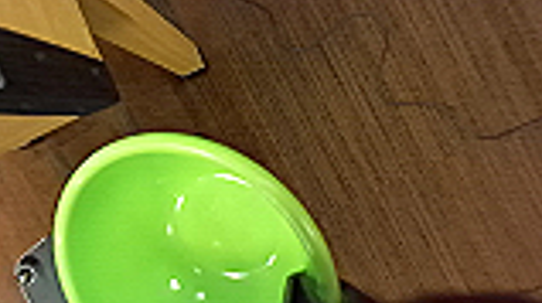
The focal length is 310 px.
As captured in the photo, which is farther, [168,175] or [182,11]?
[182,11]

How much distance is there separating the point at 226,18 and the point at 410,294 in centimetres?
102.3

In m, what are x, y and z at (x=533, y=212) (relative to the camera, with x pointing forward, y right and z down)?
(0.872, 0.739, 0.173)

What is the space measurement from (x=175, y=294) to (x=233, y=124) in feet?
2.698

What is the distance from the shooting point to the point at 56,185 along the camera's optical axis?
1089 millimetres

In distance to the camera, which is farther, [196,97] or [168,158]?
[196,97]

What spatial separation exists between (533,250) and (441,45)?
2.116 feet

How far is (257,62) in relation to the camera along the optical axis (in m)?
0.948

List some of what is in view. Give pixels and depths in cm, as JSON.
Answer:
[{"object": "wooden floor", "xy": [431, 144], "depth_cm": 90.9}, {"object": "lime bowl", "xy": [189, 233], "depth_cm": 17.6}]

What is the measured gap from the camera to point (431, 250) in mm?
924

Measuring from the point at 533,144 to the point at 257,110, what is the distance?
0.796 metres

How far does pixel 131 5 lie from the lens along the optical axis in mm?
559

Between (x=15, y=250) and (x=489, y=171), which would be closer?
(x=489, y=171)

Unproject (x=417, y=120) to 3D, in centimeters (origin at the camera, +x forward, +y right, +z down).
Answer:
(91.0, 43.2, -9.1)

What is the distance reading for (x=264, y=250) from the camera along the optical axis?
169 mm

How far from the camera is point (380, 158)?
3.056 ft

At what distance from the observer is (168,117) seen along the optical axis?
101.0cm

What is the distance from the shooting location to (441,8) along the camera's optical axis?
87.5 cm
